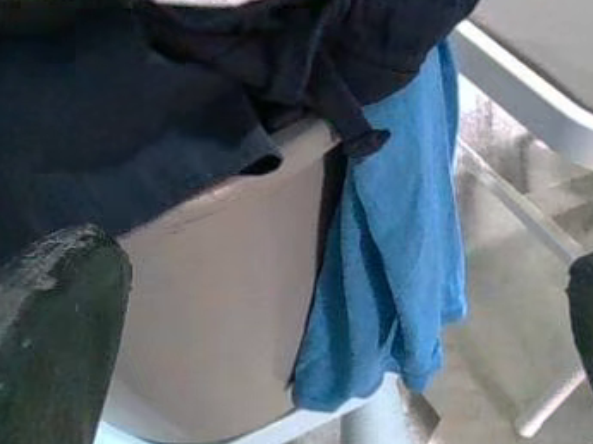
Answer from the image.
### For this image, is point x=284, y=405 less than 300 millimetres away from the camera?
Nope

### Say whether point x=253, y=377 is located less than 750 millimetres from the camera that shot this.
Yep

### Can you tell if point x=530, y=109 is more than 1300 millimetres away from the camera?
Nope

